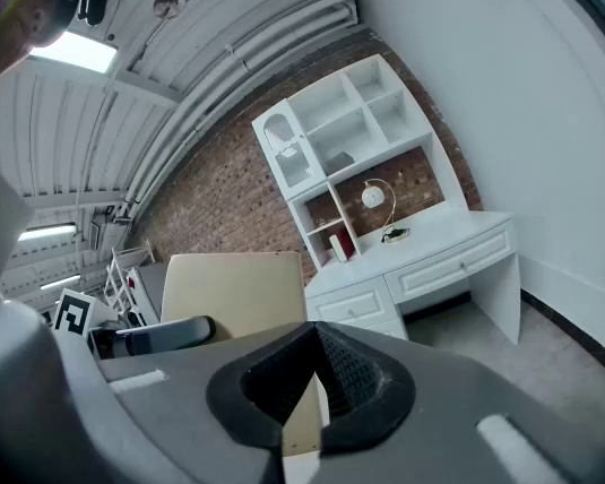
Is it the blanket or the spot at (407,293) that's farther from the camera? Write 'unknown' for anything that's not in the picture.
unknown
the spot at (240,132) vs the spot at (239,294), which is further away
The spot at (240,132).
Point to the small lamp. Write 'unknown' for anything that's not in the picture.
(374,197)
